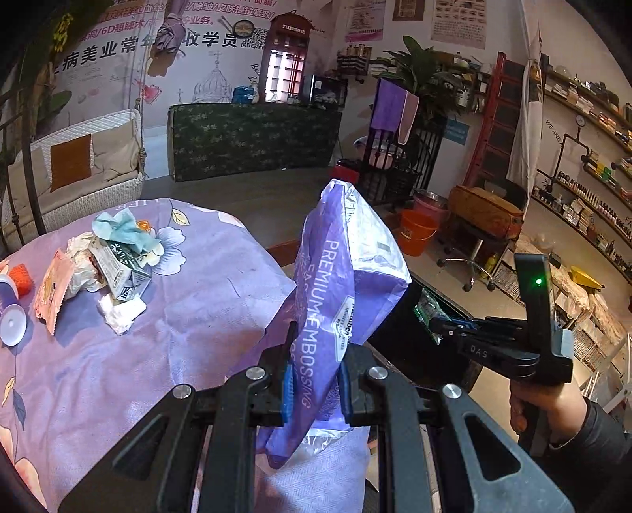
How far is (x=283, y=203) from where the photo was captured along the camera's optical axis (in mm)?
1737

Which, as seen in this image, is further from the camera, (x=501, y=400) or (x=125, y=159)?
(x=125, y=159)

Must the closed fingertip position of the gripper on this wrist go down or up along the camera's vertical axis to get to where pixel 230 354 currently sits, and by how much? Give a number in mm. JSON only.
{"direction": "down", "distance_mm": 45}

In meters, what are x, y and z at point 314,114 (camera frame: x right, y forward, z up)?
(-0.024, 2.331, 1.696)

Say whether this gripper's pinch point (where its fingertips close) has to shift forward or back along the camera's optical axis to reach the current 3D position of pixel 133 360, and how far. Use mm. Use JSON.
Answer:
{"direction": "forward", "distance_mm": 37}

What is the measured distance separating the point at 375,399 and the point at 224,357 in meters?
0.166

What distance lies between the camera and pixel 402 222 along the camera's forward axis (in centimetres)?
164.4

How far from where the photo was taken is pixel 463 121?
1582 mm

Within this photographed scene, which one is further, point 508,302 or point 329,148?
point 329,148

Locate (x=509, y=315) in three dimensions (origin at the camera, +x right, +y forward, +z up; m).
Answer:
(1.348, 1.273, -0.349)

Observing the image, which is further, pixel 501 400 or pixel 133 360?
pixel 501 400

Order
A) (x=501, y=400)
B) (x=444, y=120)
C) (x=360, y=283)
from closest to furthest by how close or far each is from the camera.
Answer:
(x=360, y=283), (x=501, y=400), (x=444, y=120)

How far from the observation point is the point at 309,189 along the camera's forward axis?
2.060 meters

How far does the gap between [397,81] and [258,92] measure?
1487 mm

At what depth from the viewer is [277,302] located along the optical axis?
0.250m

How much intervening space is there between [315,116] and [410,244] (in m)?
1.817

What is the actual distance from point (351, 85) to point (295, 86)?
0.668 m

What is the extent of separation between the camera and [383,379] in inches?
2.80

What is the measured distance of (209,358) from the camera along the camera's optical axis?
0.622ft

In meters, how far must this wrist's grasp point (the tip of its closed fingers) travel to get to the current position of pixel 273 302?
0.126

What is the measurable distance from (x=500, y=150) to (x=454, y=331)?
1936mm

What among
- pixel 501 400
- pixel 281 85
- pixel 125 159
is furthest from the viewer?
pixel 281 85

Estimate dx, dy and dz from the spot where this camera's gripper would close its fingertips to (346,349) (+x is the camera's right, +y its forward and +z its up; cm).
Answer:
(1.1, -4.4, 0.3)

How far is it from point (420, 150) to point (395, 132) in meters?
0.771

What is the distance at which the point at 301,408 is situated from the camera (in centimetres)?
8.4

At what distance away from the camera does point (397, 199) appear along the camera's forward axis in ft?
6.336

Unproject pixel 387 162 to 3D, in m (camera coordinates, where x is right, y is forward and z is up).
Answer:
(0.493, 1.541, 0.726)
